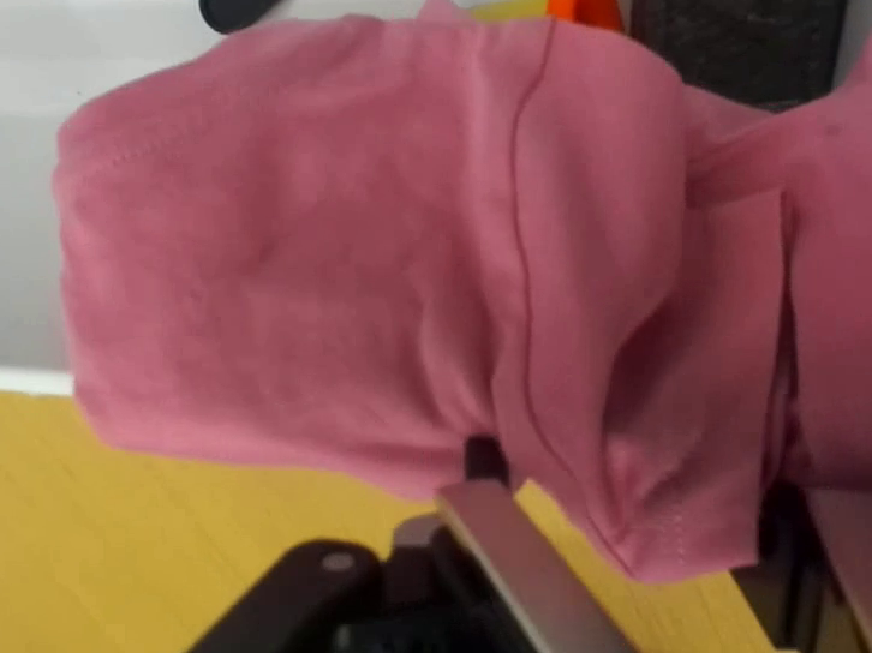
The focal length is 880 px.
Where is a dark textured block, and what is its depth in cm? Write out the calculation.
Position in the image: (746, 5)
Edges: (632, 21), (843, 21)
Apparent size = 843 - 632 = 211 px
Physical size ~ 5.4 cm
Depth = focal length * physical size / apparent size = 880 * 5.4 / 211 = 22.5 cm
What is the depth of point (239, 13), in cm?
28.3
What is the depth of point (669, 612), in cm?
39.4
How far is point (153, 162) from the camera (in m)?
0.17
